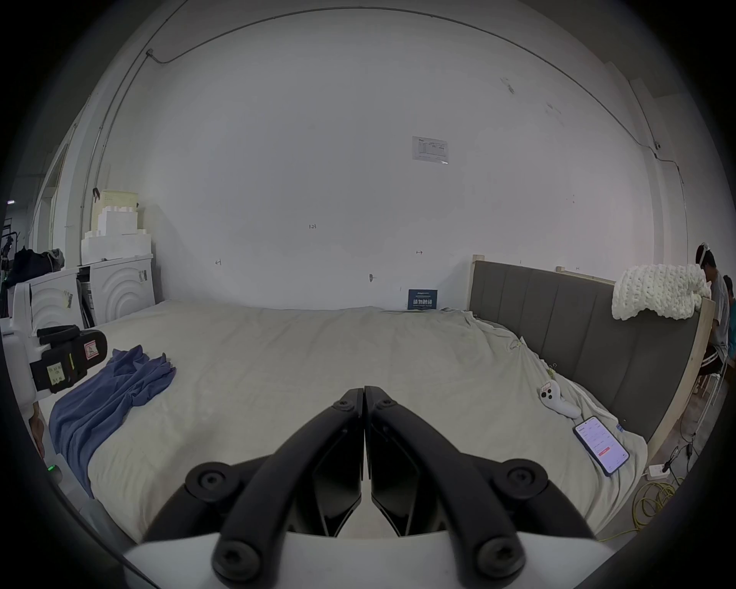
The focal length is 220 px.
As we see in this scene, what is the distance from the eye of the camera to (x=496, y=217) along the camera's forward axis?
117.5cm

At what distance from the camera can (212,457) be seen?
0.25 metres

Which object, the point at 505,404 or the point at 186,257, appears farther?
the point at 186,257

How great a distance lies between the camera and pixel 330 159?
1081 millimetres

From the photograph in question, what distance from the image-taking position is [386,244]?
1198mm

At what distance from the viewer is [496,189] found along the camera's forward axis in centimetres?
113.6

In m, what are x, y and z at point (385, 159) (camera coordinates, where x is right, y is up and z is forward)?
(0.095, 0.776, 1.093)

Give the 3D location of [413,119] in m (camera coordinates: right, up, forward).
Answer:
(0.275, 1.072, 1.033)

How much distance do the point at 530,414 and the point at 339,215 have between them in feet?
3.92

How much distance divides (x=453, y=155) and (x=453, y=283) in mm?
796

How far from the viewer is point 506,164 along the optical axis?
1097 millimetres

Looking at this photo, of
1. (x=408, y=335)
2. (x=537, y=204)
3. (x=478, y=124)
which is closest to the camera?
(x=408, y=335)

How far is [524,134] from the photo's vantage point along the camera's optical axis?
1.04 meters

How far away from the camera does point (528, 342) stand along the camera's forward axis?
63.4cm

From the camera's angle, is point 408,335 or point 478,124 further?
point 478,124

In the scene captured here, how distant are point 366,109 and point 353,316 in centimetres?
123.0

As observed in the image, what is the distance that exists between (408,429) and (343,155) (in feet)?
4.35

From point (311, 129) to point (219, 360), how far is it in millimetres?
1281

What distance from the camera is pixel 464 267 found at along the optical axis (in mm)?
1237

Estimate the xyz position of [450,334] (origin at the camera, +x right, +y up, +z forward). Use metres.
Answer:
(0.329, -0.157, 0.825)

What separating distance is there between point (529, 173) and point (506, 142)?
0.895 ft

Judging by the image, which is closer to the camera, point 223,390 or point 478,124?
point 223,390

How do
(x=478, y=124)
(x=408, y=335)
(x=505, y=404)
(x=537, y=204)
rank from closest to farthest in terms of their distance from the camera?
(x=505, y=404) → (x=408, y=335) → (x=478, y=124) → (x=537, y=204)
